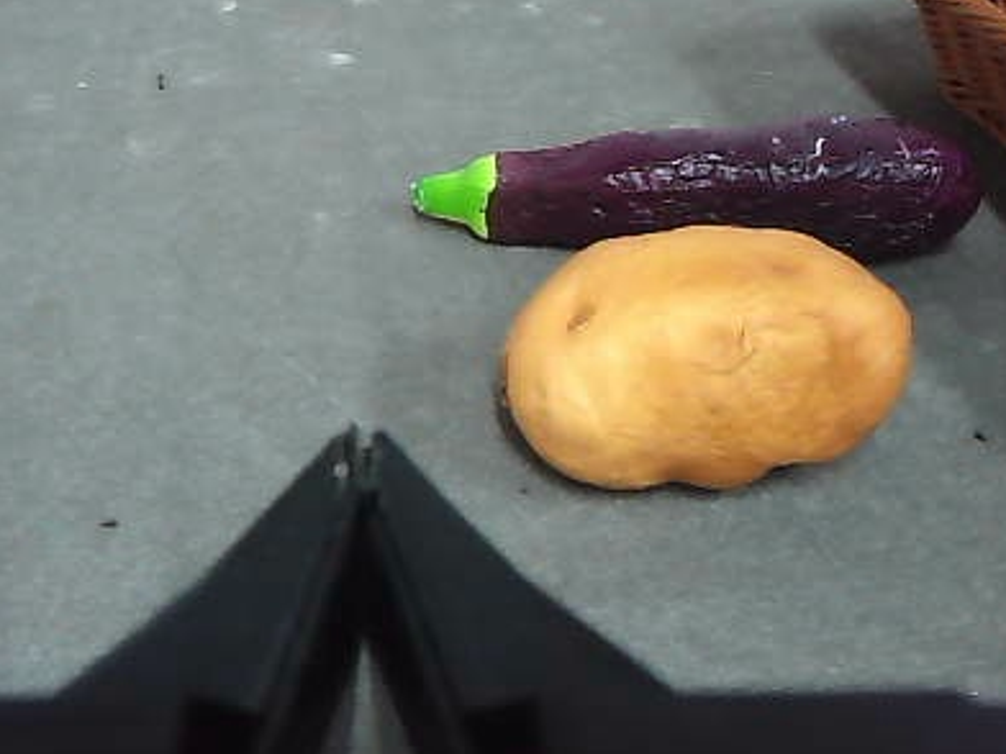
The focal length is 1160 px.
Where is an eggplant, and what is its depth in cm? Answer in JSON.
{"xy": [881, 188], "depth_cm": 34.8}
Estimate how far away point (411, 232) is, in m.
0.388
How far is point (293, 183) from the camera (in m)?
0.415
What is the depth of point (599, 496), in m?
0.286
